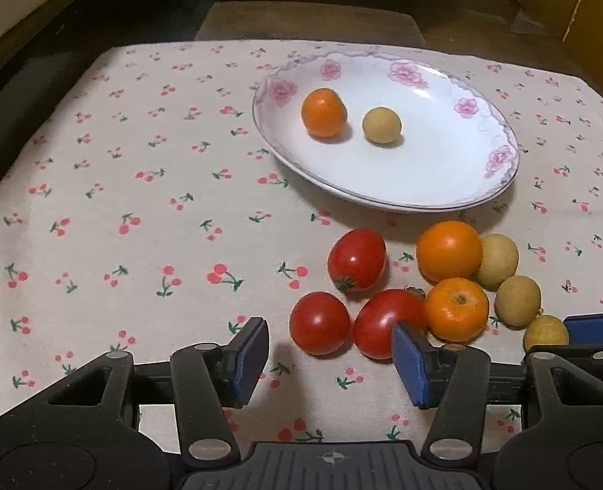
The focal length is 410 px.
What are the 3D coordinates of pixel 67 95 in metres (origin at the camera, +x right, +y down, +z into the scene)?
(-0.216, -0.133, 0.311)

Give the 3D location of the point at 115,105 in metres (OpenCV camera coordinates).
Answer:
(-0.158, -0.115, 0.305)

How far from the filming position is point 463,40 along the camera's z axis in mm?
1066

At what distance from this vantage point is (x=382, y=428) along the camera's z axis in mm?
171

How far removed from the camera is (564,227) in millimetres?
254

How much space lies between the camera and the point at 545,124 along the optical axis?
334 millimetres

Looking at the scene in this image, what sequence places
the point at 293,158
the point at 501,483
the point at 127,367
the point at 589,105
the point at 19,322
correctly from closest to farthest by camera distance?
the point at 501,483
the point at 127,367
the point at 19,322
the point at 293,158
the point at 589,105

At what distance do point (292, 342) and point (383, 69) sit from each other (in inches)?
9.66

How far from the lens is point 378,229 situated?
0.242m

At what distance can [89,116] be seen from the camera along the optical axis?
11.51 inches

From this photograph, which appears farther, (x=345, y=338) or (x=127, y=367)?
(x=345, y=338)

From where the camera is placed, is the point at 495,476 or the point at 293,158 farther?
the point at 293,158

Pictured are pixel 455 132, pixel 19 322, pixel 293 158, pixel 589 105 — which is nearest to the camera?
pixel 19 322

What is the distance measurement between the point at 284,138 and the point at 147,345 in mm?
156

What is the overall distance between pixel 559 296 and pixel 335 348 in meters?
0.149

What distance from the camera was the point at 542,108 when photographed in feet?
1.152

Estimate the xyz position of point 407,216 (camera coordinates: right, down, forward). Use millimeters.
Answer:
(66, -18, 251)

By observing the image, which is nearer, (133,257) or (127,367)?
(127,367)

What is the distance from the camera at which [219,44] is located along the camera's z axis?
0.377 metres

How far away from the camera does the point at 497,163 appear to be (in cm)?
25.3

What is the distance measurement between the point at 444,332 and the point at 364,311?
0.141 ft

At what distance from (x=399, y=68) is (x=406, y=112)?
4.6 centimetres

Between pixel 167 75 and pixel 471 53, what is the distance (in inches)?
39.30
